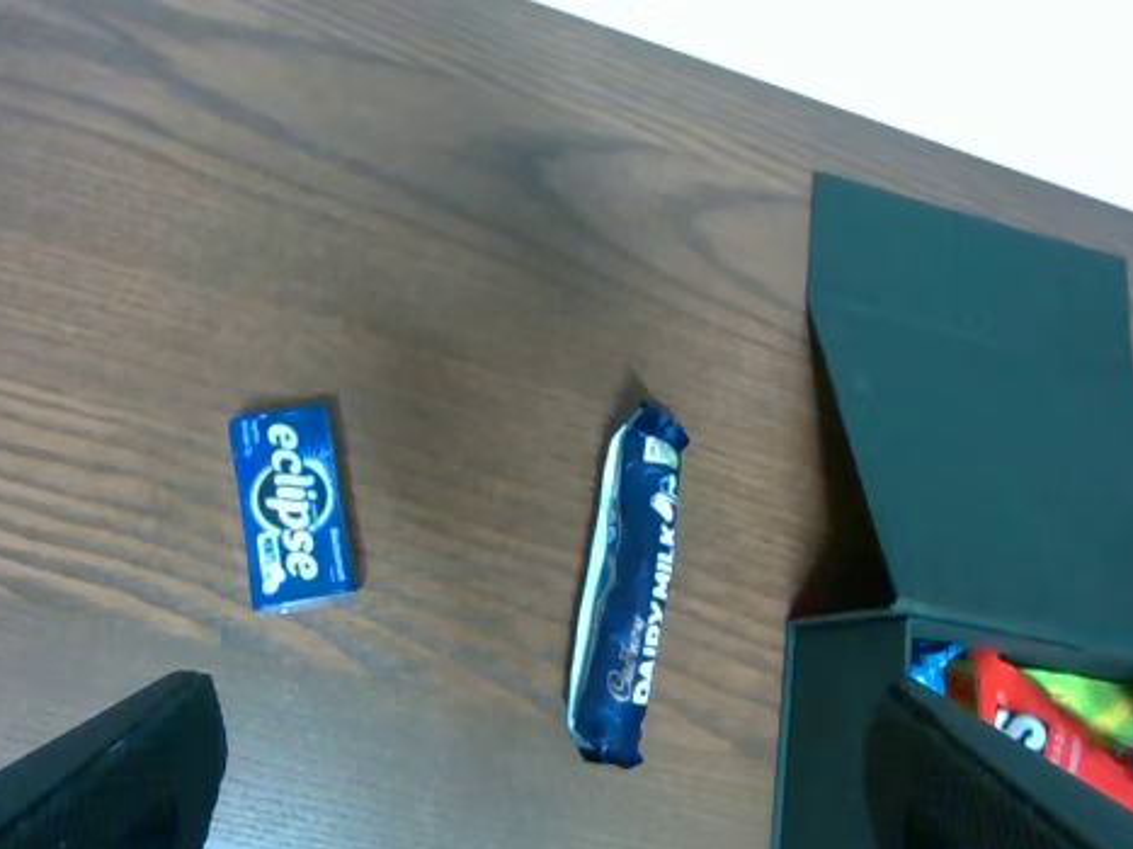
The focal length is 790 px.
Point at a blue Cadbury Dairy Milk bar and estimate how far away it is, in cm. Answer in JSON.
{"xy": [632, 566], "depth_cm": 32.5}
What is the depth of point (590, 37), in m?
0.421
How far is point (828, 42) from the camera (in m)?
0.410
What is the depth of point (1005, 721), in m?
0.307
